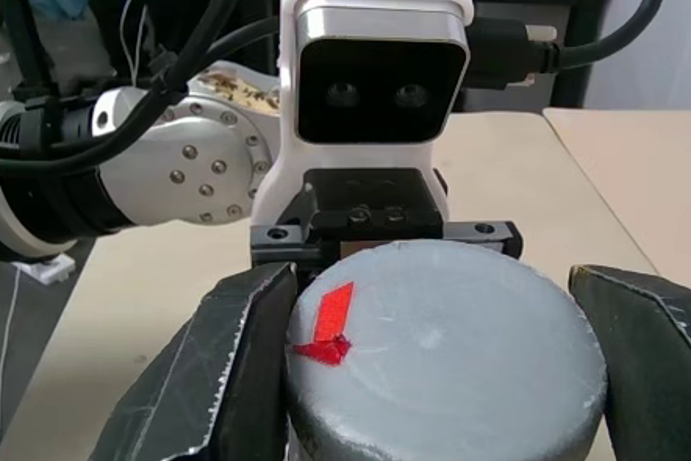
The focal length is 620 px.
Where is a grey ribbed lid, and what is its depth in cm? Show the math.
Pixel: (457, 413)
Edge pixels: (288, 384), (605, 384)
Apparent size = 605 - 288 = 317 px
Physical size ≈ 4.3 cm
Distance from the camera = focal length * physical size / apparent size = 620 * 4.3 / 317 = 8.4 cm
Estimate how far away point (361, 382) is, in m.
0.082
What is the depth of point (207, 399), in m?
0.062
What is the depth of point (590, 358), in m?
0.086
